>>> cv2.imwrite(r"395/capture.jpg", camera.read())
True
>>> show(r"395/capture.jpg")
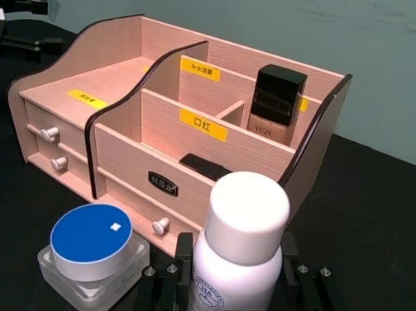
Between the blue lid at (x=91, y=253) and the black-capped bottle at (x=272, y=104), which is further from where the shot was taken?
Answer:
the black-capped bottle
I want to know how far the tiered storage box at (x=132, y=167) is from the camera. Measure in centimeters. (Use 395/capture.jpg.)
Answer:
27.2 centimeters
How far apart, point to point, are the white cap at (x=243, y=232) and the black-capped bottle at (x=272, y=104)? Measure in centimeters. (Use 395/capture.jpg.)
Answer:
17.0 centimeters
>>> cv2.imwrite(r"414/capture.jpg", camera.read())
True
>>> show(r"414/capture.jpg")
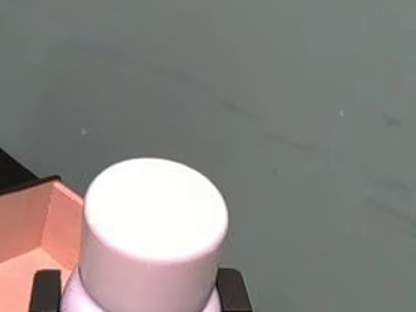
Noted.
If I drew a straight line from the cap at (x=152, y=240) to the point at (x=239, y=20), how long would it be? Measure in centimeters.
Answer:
36.3 centimeters
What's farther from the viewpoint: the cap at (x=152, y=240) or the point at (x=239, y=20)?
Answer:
the point at (x=239, y=20)
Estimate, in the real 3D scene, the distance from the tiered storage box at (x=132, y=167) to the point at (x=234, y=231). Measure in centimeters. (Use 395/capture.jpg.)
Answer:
16.6 centimeters
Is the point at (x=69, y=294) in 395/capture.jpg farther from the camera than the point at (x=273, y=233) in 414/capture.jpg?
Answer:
no
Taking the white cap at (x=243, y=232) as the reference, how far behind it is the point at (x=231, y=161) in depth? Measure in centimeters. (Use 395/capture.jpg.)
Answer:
15.9 centimeters
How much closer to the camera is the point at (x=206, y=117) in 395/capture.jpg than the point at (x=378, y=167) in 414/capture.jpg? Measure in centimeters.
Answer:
15.9 centimeters
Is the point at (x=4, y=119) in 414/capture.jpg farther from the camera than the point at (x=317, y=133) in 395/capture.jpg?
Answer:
yes
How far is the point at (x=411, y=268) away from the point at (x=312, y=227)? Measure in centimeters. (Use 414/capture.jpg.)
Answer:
7.3 centimeters
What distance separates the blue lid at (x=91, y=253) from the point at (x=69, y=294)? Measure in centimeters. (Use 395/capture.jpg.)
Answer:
3.8 centimeters
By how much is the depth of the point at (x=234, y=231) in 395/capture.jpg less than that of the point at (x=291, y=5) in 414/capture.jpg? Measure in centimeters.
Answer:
31.9 centimeters
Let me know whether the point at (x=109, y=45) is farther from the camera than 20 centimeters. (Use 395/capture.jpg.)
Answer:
yes
